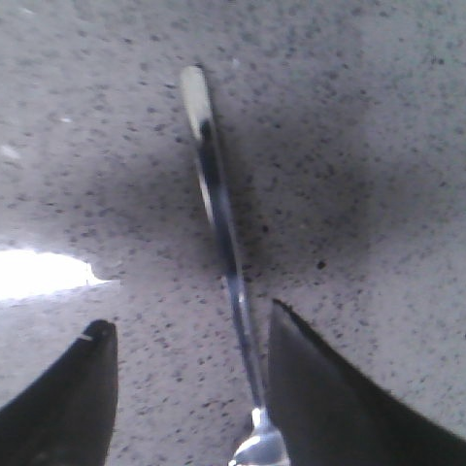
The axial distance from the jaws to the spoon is 58 mm.
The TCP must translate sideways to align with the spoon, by 29 mm right.
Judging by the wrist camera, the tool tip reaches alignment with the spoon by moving down.
